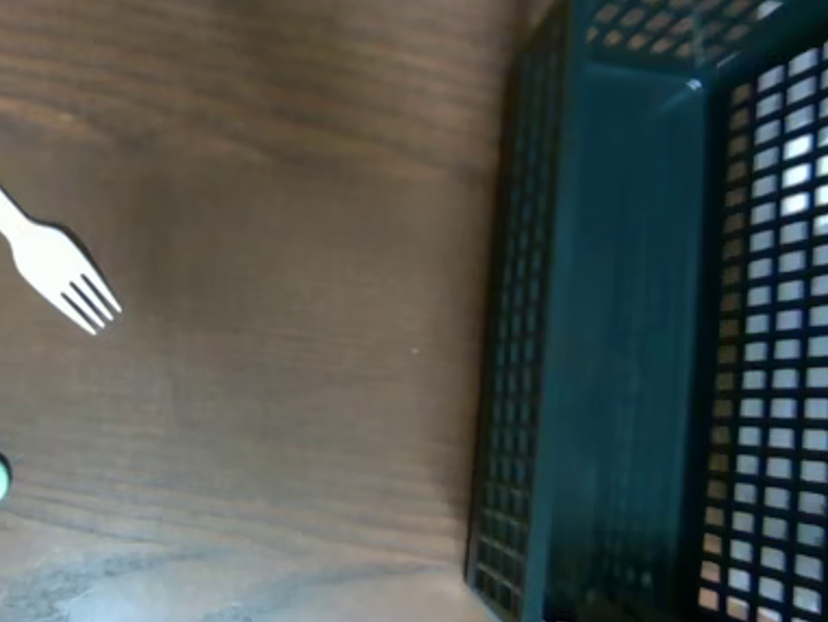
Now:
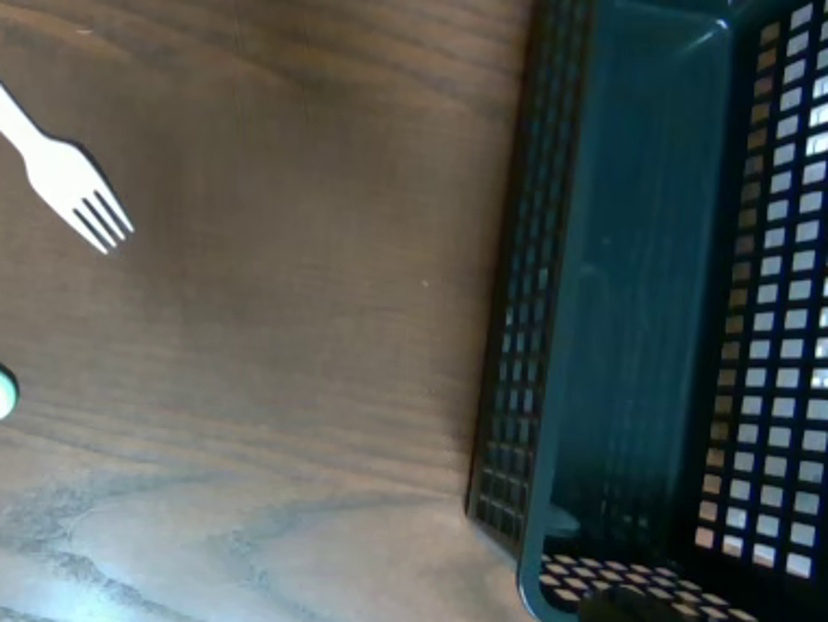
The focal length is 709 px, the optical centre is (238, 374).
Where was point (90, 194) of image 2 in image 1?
[77, 278]
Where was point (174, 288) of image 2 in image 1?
[163, 365]
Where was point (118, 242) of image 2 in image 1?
[106, 323]
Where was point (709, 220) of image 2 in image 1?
[694, 276]
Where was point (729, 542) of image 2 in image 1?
[733, 604]
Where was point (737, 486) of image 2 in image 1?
[738, 546]
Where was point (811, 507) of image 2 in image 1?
[813, 572]
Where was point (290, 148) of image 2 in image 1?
[273, 223]
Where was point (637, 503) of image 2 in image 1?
[639, 561]
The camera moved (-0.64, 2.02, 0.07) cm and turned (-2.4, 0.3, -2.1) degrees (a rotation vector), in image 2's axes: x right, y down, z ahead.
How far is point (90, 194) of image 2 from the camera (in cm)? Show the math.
Same point in image 1: (77, 278)
Lens distortion: small
Corrected for the turn = (77, 278) rotated by (2.4, -0.3, 2.1) degrees = (76, 241)
Parallax in y = 241 − 194 = 47 px
Pixels from centre = 241 − 374 = -133 px
Depth = (focal length × move down − pixels from centre × move ahead) / parallax = (709 × 2.02 − (-133) × 0.07) / 47 = (1432.18 − (-9.31)) / 47 = 1441.49 / 47 = 30.7 cm
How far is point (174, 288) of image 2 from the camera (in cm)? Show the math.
Same point in image 1: (163, 365)
Lens distortion: small
Corrected for the turn = (163, 365) rotated by (2.4, -0.3, 2.1) degrees = (160, 332)
Parallax in y = 332 − 288 = 44 px
Pixels from centre = 332 − 374 = -42 px
Depth = (focal length × move down − pixels from centre × move ahead) / parallax = (709 × 2.02 − (-42) × 0.07) / 44 = (1432.18 − (-2.94)) / 44 = 1435.12 / 44 = 32.6 cm
